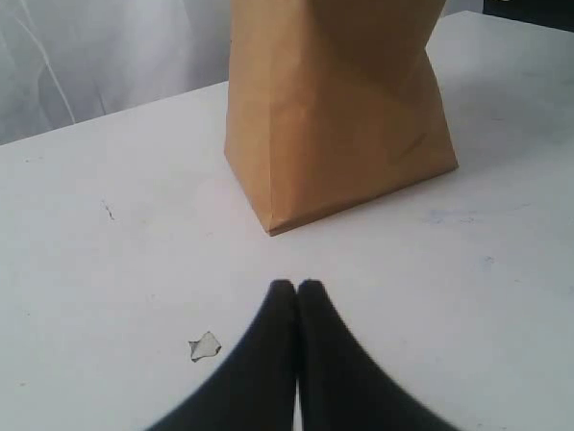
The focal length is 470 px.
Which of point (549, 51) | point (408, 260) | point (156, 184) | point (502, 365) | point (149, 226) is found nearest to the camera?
point (502, 365)

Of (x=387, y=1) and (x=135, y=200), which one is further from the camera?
(x=135, y=200)

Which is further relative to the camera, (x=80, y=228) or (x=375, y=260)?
(x=80, y=228)

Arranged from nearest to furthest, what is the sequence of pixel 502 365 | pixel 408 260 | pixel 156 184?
1. pixel 502 365
2. pixel 408 260
3. pixel 156 184

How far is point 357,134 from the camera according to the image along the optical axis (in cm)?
38.9

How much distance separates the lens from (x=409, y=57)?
1.274 feet

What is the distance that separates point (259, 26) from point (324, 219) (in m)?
0.186

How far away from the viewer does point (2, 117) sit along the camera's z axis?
713 mm

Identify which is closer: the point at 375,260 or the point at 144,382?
the point at 144,382

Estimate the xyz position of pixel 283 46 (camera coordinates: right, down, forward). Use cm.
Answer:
(-0.3, -11.7, 32.3)

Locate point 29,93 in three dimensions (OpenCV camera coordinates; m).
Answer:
(-0.389, -0.184, 0.716)

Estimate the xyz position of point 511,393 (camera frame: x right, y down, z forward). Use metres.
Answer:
(0.132, 0.104, 0.286)

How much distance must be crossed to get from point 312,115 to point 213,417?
1.020 feet

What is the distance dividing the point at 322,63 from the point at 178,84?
0.531 metres

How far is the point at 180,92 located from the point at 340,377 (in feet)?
2.620

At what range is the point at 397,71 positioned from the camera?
1.261 ft

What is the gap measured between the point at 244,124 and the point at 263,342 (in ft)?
1.095

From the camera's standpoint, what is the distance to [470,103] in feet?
1.993

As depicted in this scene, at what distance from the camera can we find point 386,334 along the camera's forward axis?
329mm

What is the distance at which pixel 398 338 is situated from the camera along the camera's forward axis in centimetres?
32.6

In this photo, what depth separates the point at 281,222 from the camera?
0.419 meters

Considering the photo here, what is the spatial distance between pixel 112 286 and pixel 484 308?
28.8 cm

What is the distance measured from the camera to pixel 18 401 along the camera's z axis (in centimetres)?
31.6
